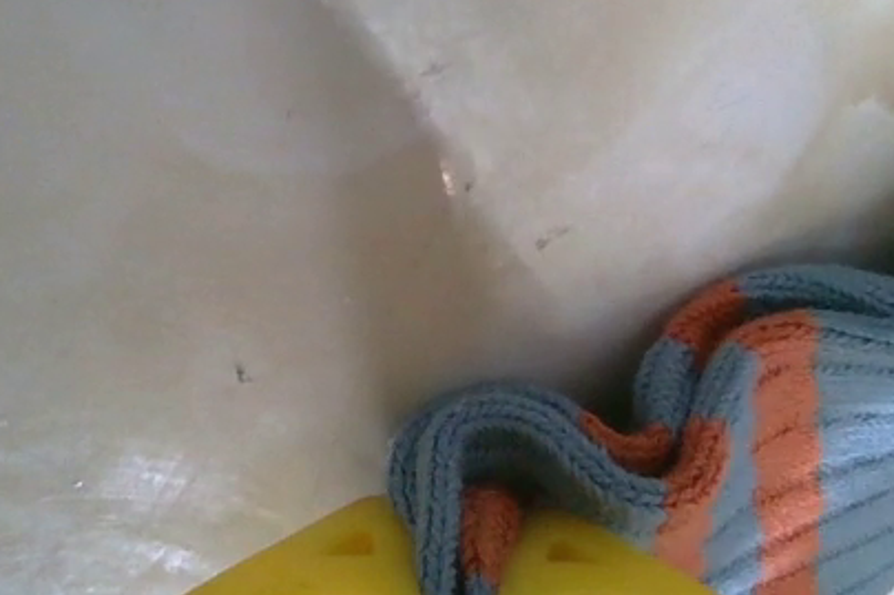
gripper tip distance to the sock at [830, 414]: 46mm.
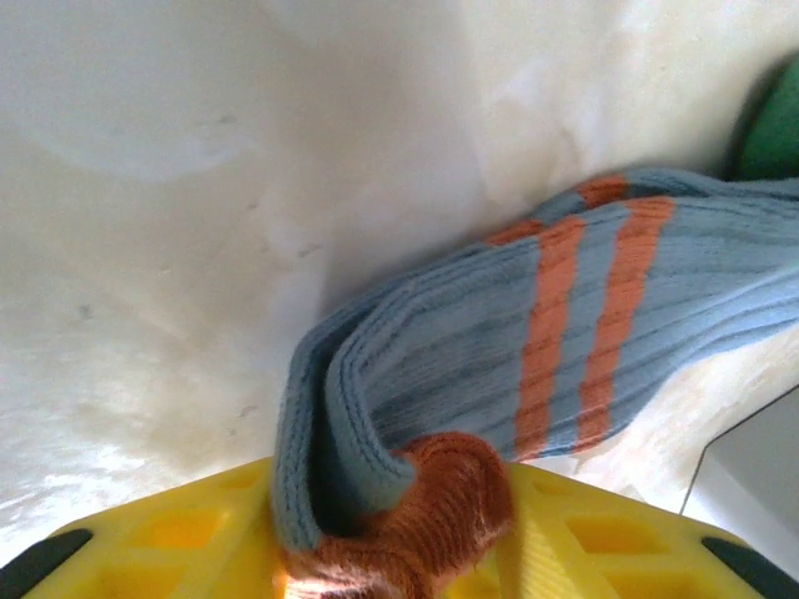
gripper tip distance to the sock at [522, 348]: 38mm.
